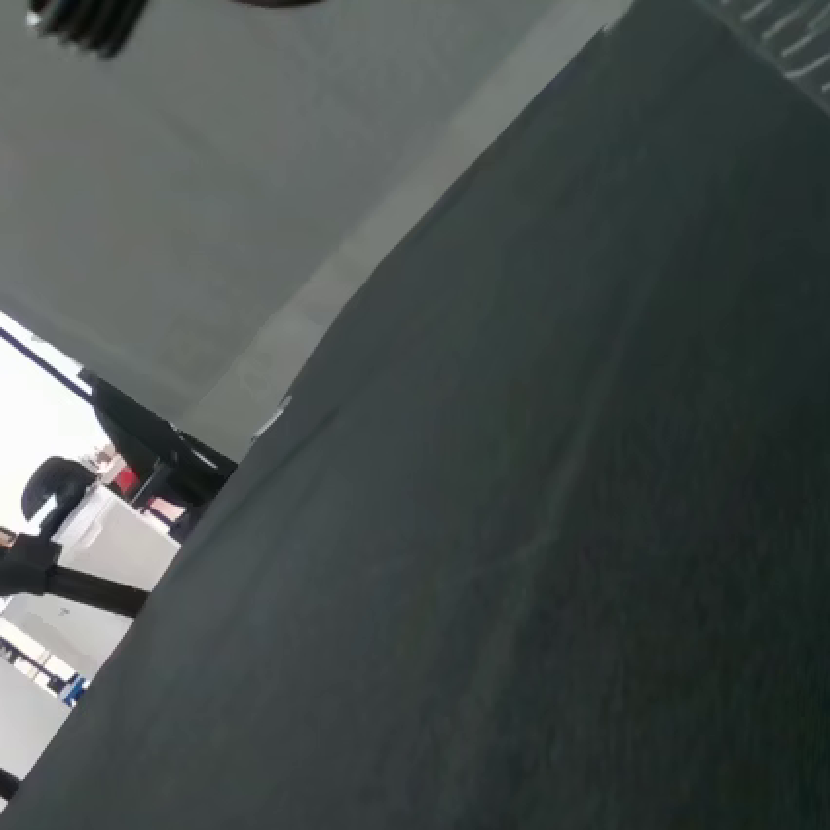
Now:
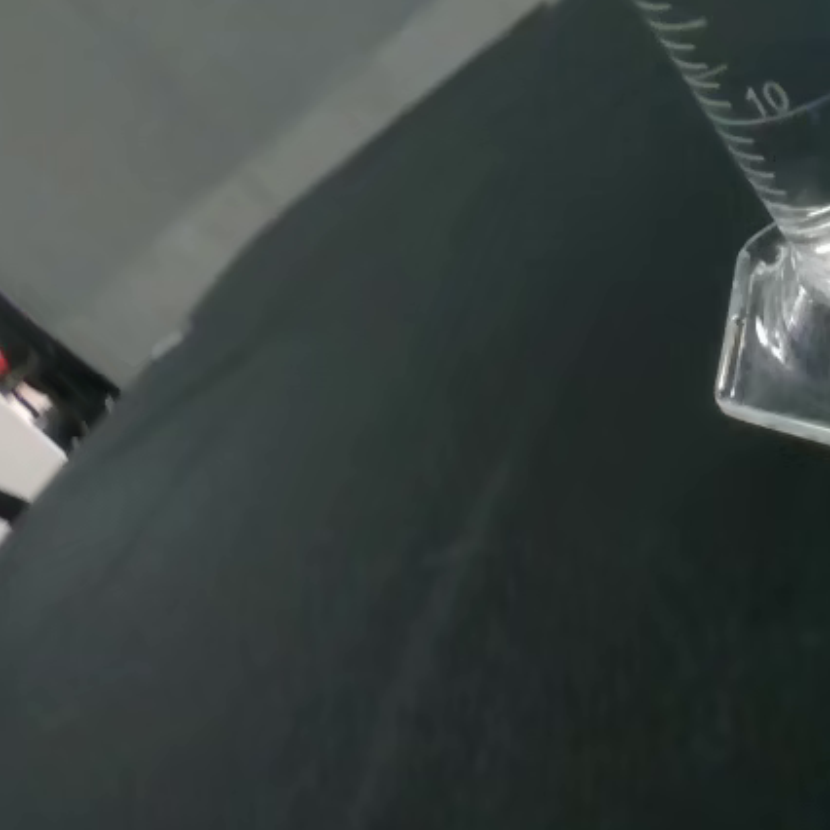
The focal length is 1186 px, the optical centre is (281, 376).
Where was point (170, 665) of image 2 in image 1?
[268, 712]
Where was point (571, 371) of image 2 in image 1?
[637, 348]
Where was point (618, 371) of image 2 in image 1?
[681, 336]
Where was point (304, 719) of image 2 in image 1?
[390, 737]
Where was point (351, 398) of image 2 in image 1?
[432, 425]
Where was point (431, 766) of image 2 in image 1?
[510, 757]
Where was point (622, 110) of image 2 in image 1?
[678, 100]
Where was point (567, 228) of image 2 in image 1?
[630, 219]
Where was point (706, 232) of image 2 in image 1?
[762, 187]
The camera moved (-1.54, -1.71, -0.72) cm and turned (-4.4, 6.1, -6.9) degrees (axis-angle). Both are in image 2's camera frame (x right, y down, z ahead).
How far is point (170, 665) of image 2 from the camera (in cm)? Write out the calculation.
Match in image 1: (268, 712)
Lens distortion: small
With the camera's turn undone = (268, 712) rotated by (4.4, -6.1, 6.9) degrees = (108, 607)
Parallax in x = 108 - 170 = -62 px
Pixels from centre = 108 - 281 = -173 px
Depth = (focal length × move right - pixels from centre × move ahead) / parallax = (1186 × (-1.54) - (-173) × (-0.72)) / (-62) = (-1826.44 - 124.56) / (-62) = -1951 / (-62) = 31.5 cm
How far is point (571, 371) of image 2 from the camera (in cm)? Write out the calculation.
Match in image 1: (637, 348)
Lens distortion: small
With the camera's turn undone = (637, 348) rotated by (4.4, -6.1, 6.9) degrees = (510, 293)
Parallax in y = 293 - 371 = -78 px
Pixels from centre = 293 - 376 = -83 px
Depth = (focal length × move down - pixels from centre × move ahead) / parallax = (1186 × (-1.71) - (-83) × (-0.72)) / (-78) = (-2028.06 - 59.76) / (-78) = -2087.82 / (-78) = 26.8 cm
